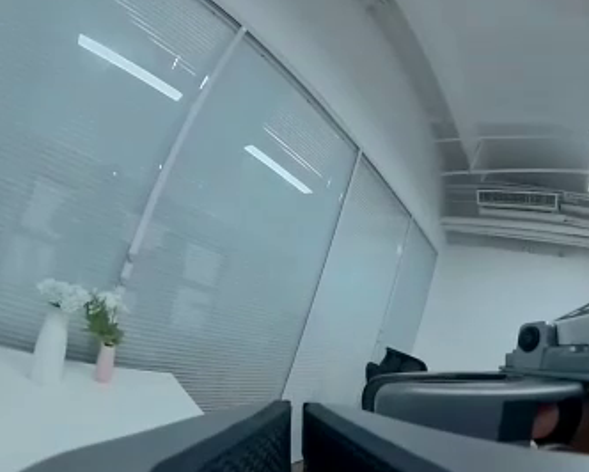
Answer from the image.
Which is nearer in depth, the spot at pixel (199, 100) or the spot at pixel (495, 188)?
The spot at pixel (199, 100).
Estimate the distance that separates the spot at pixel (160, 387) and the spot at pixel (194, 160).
35.2 in.
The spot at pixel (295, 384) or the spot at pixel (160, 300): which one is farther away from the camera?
The spot at pixel (295, 384).
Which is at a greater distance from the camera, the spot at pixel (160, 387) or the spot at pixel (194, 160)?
The spot at pixel (194, 160).
